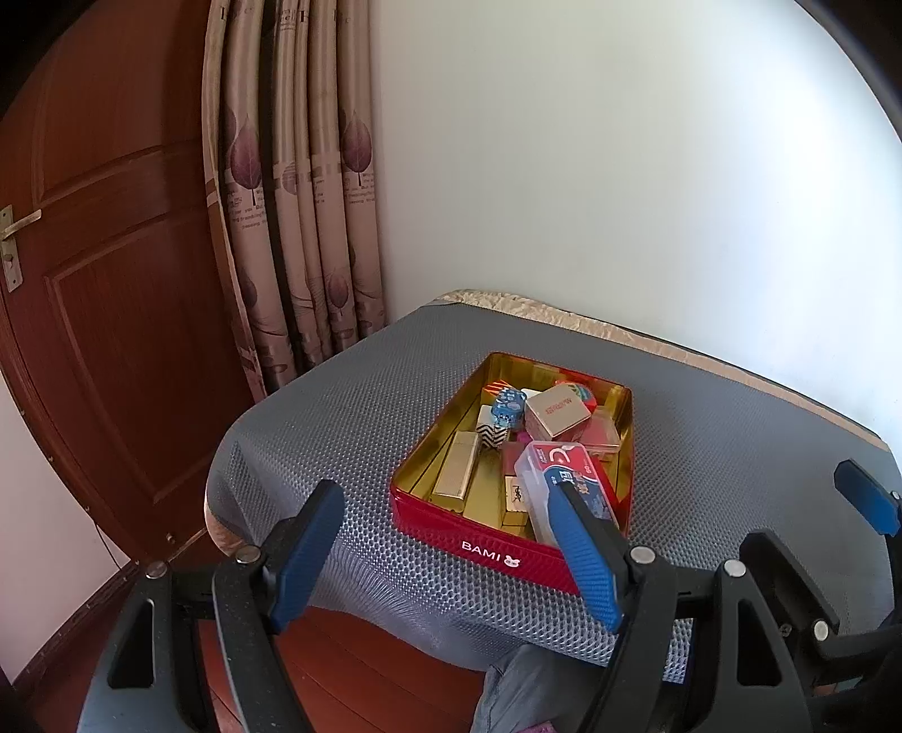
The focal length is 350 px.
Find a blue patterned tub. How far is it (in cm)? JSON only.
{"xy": [508, 409], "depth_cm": 32.4}
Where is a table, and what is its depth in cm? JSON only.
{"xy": [620, 333], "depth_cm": 60.7}
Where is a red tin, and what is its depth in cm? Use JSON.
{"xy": [485, 550], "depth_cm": 23.1}
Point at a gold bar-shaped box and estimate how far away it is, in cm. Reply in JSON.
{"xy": [458, 472], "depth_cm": 29.5}
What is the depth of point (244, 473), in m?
0.38
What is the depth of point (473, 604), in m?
0.23
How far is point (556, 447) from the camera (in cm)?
27.0
